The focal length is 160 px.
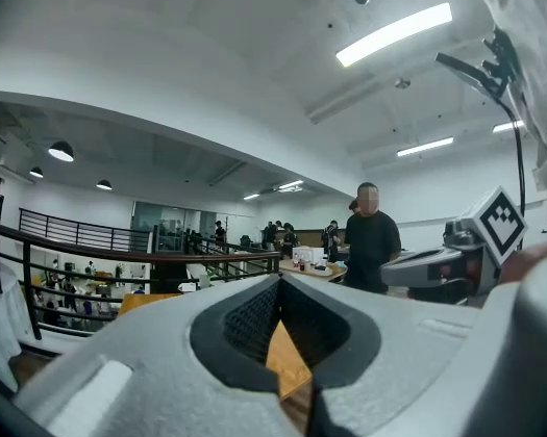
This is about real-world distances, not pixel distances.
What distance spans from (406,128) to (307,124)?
7.886ft

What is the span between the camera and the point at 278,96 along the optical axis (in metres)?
2.181

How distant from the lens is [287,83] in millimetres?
2069

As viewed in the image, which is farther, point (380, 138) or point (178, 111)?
point (380, 138)

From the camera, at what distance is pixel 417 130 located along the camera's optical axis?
248.5 cm

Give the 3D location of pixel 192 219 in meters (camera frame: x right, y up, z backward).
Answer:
(-3.258, -0.073, -6.006)

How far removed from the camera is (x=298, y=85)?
2101mm

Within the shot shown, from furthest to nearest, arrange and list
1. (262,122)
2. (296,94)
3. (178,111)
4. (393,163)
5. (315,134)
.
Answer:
(393,163)
(315,134)
(296,94)
(262,122)
(178,111)

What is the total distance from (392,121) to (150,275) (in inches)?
295.61

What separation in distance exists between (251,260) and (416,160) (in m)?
4.792

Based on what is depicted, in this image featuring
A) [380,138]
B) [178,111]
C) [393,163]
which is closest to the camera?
[178,111]

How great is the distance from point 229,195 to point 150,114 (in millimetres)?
5422

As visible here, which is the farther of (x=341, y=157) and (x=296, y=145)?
(x=341, y=157)

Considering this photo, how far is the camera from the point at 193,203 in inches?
226.04

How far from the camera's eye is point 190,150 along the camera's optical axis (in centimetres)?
408.8

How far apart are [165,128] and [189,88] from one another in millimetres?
589

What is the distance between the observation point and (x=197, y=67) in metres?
1.315

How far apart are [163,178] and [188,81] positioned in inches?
190.96

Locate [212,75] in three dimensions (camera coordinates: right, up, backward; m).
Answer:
(-0.814, 1.779, -1.451)

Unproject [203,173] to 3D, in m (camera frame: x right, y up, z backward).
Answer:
(-2.698, 1.689, -5.629)

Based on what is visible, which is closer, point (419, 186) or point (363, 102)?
point (363, 102)

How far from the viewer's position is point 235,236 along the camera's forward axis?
6.071 m

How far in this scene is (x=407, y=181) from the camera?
3.437 metres
